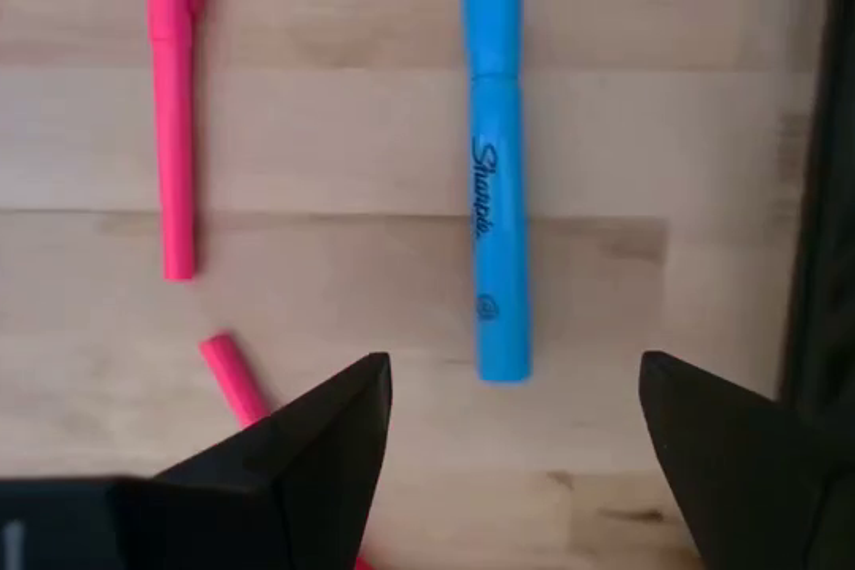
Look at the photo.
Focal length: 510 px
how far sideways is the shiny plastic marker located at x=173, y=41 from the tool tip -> My estimate is 104 millimetres left.
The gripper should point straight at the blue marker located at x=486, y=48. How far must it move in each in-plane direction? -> Roughly 7 millimetres left and 71 millimetres up.
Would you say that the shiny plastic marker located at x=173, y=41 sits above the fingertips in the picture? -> Yes.
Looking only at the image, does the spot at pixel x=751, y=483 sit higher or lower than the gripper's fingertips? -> In the image, the spot at pixel x=751, y=483 appears lower than the gripper's fingertips.
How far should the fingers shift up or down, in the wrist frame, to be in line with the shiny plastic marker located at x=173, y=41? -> Estimate: 74 millimetres up.
